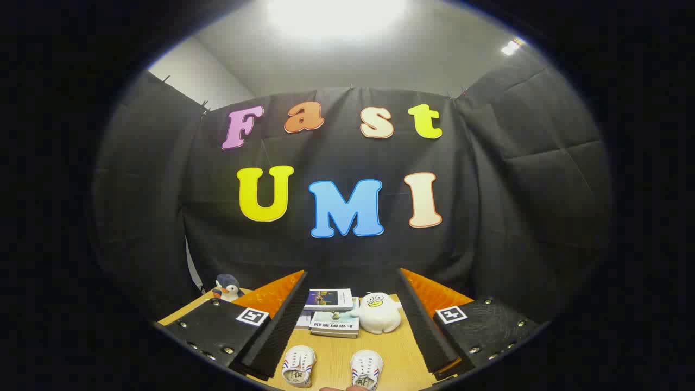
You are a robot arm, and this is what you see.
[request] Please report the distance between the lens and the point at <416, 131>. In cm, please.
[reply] 85.1 centimetres, roughly.
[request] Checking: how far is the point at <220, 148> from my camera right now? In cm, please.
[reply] 82.6 centimetres from the camera.
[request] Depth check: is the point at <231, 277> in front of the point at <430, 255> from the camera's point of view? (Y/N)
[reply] Y
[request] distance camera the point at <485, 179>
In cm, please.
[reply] The camera is 72.9 centimetres from the point at <485, 179>.
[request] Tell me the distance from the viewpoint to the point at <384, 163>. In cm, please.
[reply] Depth: 84.4 centimetres.
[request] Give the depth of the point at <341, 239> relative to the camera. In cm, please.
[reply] Maybe 83.4 centimetres.
